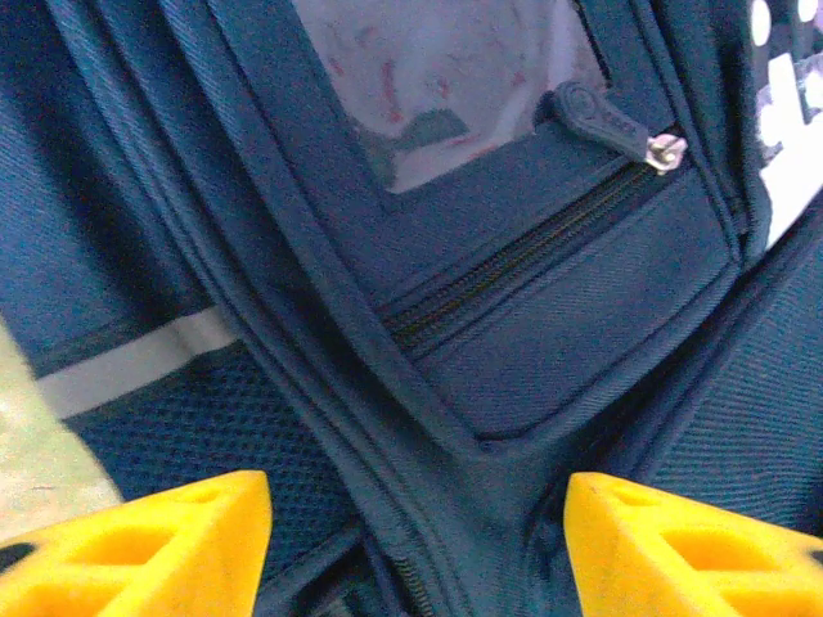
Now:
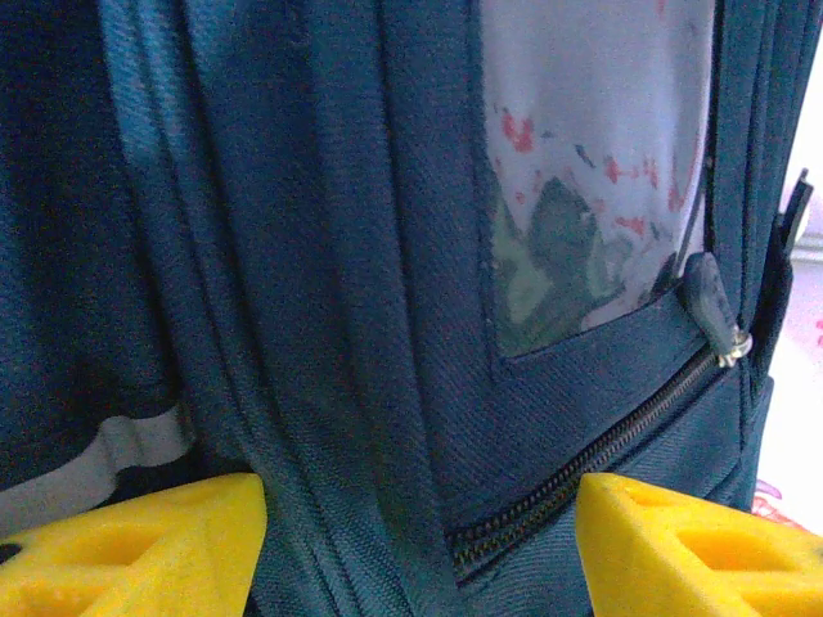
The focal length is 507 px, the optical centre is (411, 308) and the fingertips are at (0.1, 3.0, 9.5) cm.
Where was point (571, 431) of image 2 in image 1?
[479, 235]
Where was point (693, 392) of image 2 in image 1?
[635, 198]
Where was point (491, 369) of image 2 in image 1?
[383, 204]
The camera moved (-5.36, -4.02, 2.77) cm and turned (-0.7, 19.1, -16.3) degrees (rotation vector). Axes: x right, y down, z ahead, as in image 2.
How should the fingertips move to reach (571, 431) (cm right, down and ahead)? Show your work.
In image 1: (479, 235)
Lens distortion: small
Corrected for the turn = (479, 235) rotated by (0.7, -19.1, 16.3) degrees = (330, 226)
Parallax in x = 330 - 571 = -241 px
Pixels from centre = 330 - 411 = -81 px
Depth = (focal length · move right - pixels from centre · move ahead) / parallax = (507 · (-5.36) - (-81) · 2.77) / (-241) = (-2717.52 - (-224.37)) / (-241) = -2493.15 / (-241) = 10.3 cm
Right of the camera = (x - centre x) · depth / focal length = (571 - 411) · 10.3 / 507 = 3.3 cm
Down from the camera = (y - centre y) · depth / focal length = (431 - 308) · 10.3 / 507 = 2.5 cm
Offset = (right, down, depth) - fingertips = (3.3, 2.5, 10.3) - (0.1, 3.0, 9.5) = (3.2, -0.5, 0.8) cm
Would closing now pinch that exact spot? maybe
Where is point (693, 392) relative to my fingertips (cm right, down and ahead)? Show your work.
In image 1: (635, 198)
Lens distortion: small
Corrected for the turn = (635, 198) rotated by (0.7, -19.1, 16.3) degrees = (475, 240)
Parallax in x = 475 - 693 = -218 px
Pixels from centre = 475 - 411 = 64 px
Depth = (focal length · move right - pixels from centre · move ahead) / parallax = (507 · (-5.36) - 64 · 2.77) / (-218) = (-2717.52 - 177.28) / (-218) = -2894.8 / (-218) = 13.3 cm
Right of the camera = (x - centre x) · depth / focal length = (693 - 411) · 13.3 / 507 = 7.4 cm
Down from the camera = (y - centre y) · depth / focal length = (392 - 308) · 13.3 / 507 = 2.2 cm
Offset = (right, down, depth) - fingertips = (7.4, 2.2, 13.3) - (0.1, 3.0, 9.5) = (7.3, -0.8, 3.8) cm
Would closing now pinch that exact spot? no
